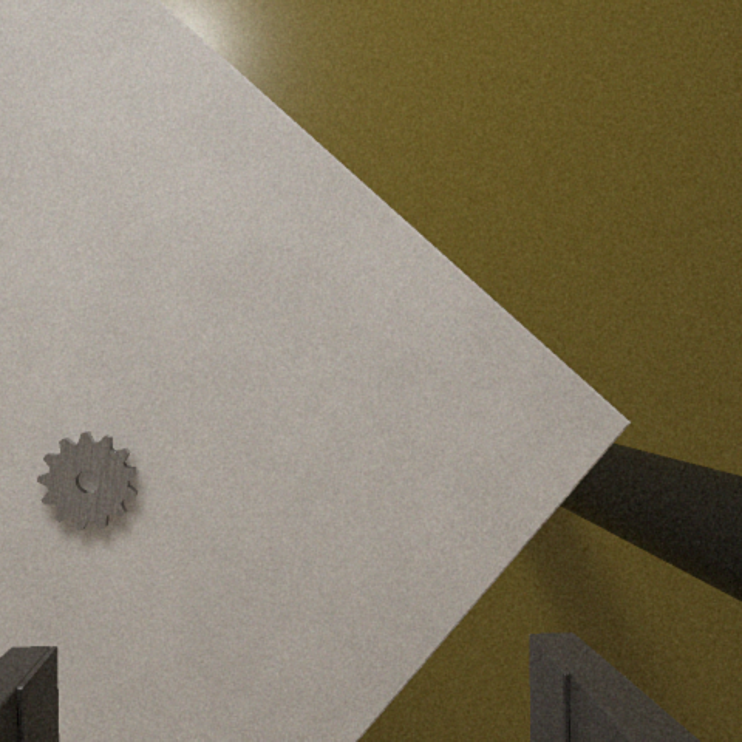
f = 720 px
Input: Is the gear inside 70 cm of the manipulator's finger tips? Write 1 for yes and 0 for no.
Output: 1
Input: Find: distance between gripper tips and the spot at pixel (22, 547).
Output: 34.6 cm
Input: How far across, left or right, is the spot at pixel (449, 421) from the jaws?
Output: right 9.6 cm
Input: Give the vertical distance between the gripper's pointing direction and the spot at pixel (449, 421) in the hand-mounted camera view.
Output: up 2.6 cm
